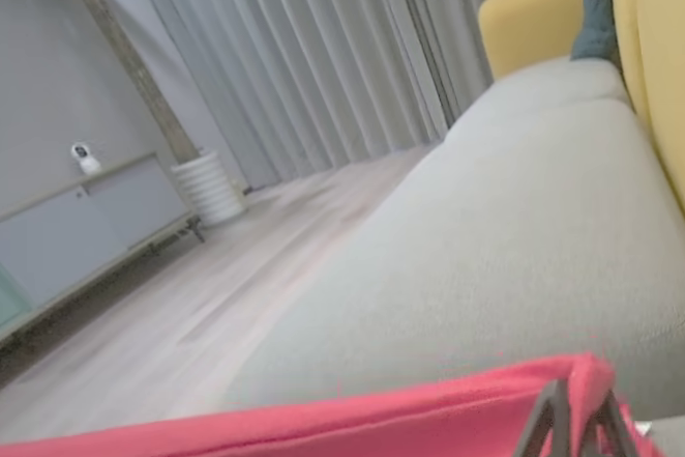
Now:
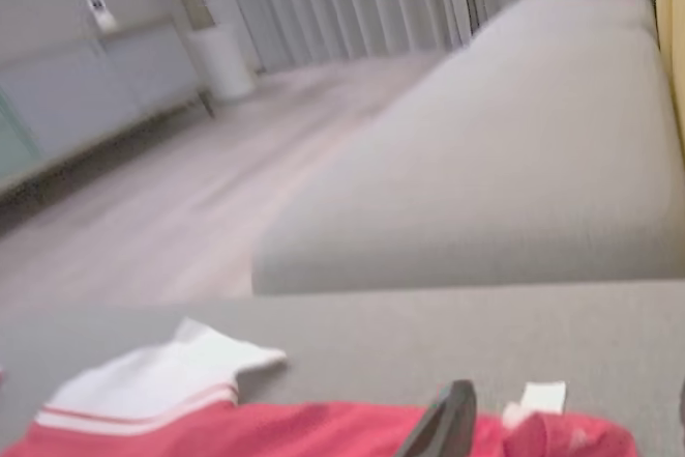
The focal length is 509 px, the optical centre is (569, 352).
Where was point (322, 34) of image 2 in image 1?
[304, 148]
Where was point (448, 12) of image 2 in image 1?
[423, 113]
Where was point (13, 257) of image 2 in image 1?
[3, 414]
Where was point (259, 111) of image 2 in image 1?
[248, 229]
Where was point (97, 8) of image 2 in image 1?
[82, 155]
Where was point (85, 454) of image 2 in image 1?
out of view
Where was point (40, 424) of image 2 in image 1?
out of view
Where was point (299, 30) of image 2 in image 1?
[282, 148]
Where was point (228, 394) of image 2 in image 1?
out of view
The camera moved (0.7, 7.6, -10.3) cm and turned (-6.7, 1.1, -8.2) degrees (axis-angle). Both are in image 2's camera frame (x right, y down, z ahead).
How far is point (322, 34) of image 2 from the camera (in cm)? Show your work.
In image 1: (304, 148)
Lens distortion: small
With the camera's turn undone = (304, 148) rotated by (6.7, -1.1, 8.2) degrees = (313, 33)
Parallax in x = 313 - 322 = -9 px, too small to triangulate
Depth ~ 339.7 cm
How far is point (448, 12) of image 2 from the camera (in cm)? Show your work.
In image 1: (423, 113)
Lens distortion: small
With the camera's turn undone = (423, 113) rotated by (6.7, -1.1, 8.2) degrees = (445, 13)
Parallax in x = 445 - 448 = -3 px, too small to triangulate
Depth ~ 325.8 cm
